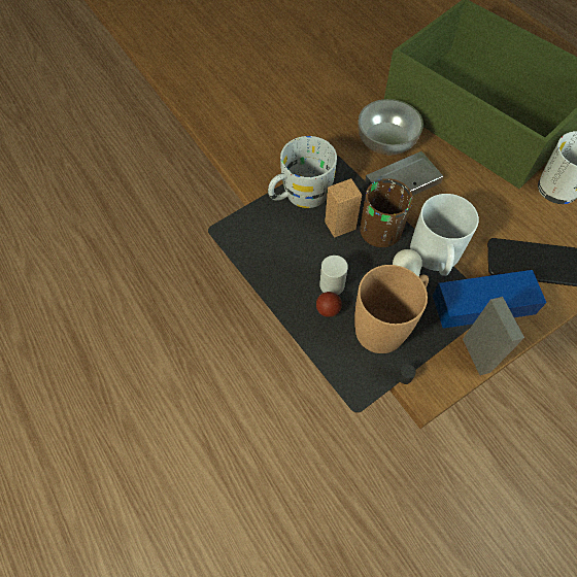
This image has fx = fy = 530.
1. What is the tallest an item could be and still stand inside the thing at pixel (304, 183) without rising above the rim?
83 mm
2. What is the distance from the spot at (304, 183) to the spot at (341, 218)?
84 mm
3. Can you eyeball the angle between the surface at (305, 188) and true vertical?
2 degrees
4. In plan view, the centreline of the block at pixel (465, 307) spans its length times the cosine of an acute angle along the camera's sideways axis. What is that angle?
9 degrees
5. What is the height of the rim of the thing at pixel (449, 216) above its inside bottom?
88 mm
